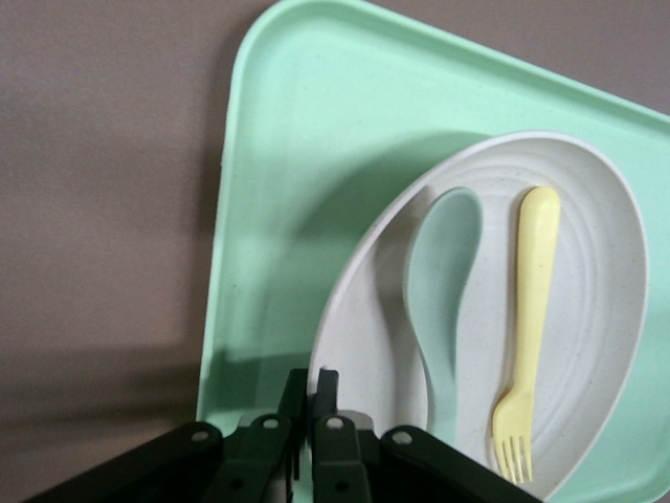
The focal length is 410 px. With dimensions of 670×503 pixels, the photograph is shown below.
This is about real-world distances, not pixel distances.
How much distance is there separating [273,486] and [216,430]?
2.9 centimetres

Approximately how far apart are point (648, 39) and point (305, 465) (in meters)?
0.261

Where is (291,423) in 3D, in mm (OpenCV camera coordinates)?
(-14, 49, 119)

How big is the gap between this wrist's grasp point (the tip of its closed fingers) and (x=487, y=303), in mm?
91

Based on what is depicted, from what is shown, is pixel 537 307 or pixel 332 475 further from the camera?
pixel 537 307

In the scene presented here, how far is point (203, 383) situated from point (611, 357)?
204mm

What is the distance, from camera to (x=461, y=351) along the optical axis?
0.608 ft

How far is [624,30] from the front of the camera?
0.201 meters

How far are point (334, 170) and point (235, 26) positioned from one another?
0.190ft

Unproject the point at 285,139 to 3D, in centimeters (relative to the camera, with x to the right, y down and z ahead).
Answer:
(-1.9, -4.1, 14.3)

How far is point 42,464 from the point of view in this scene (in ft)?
0.463

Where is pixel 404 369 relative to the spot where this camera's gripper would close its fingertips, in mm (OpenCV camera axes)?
(39, -14, 8)

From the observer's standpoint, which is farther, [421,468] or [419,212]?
[419,212]

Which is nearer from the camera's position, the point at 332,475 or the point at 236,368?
the point at 332,475

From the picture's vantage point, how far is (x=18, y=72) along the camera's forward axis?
0.376ft

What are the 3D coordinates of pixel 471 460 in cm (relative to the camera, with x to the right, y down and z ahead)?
(3.4, 5.2, 10.2)

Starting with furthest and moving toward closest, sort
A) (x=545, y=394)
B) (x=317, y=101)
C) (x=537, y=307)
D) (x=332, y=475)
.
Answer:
(x=545, y=394) → (x=537, y=307) → (x=317, y=101) → (x=332, y=475)

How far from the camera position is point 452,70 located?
0.167m

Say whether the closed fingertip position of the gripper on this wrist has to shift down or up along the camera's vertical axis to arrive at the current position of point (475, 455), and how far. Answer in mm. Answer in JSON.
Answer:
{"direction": "down", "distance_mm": 38}

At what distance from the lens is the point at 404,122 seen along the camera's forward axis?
0.161m

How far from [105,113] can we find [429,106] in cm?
11.9

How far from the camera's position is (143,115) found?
12.9 centimetres

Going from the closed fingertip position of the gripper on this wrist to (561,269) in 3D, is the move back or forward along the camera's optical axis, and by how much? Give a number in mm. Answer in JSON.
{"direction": "forward", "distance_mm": 36}

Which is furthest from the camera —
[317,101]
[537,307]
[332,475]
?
[537,307]

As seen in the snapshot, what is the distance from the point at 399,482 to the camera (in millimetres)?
107

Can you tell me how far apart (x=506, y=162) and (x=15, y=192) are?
6.72 inches

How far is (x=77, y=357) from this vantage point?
138mm
